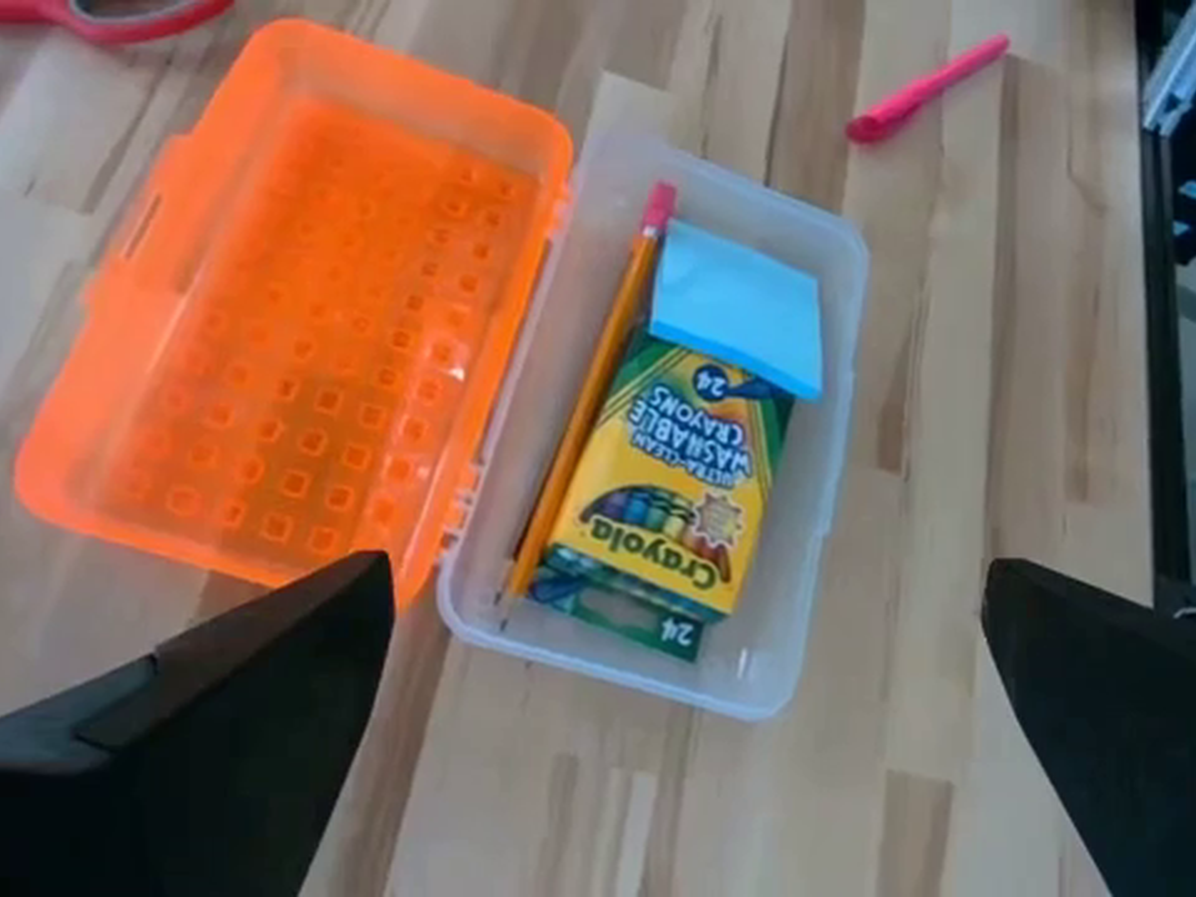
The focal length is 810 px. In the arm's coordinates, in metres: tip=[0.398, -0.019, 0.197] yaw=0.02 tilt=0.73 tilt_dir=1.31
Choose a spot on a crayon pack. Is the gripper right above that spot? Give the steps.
Crayon pack: at (669, 499)
Where the gripper would land: (528, 690)
Gap right in the picture: about 0.045 m
Gap up in the picture: about 0.068 m
Picture right, in the arm's axes = (cos(yaw), sin(yaw)) = (cos(0.02), sin(0.02)) = (1.000, 0.020)
Picture up, in the arm's axes = (-sin(yaw), cos(yaw)) = (-0.020, 1.000)
Move = gap right * picture right + gap up * picture up = 0.045 * (1.000, 0.020) + 0.068 * (-0.020, 1.000) = (0.044, 0.069) m
Target = tip + move = (0.398, -0.019) + (0.044, 0.069) = (0.442, 0.050) m
Distance to move = sqrt(0.044^2 + 0.069^2) = 0.082 m
Lined up (within 0.02 m)? 0.082 >= 0.02, so no
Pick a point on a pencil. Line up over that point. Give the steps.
Pencil: at (591, 374)
Where the gripper would land: (528, 690)
Gap right in the picture: about 0.017 m
Gap up in the picture: about 0.122 m
Picture right, in the arm's axes = (cos(yaw), sin(yaw)) = (cos(0.02), sin(0.02)) = (1.000, 0.020)
Picture up, in the arm's axes = (-sin(yaw), cos(yaw)) = (-0.020, 1.000)
Move = gap right * picture right + gap up * picture up = 0.017 * (1.000, 0.020) + 0.122 * (-0.020, 1.000) = (0.015, 0.122) m
Target = tip + move = (0.398, -0.019) + (0.015, 0.122) = (0.413, 0.103) m
Distance to move = sqrt(0.015^2 + 0.122^2) = 0.123 m
Lined up to begin with (within 0.02 m)? 0.123 >= 0.02, so no
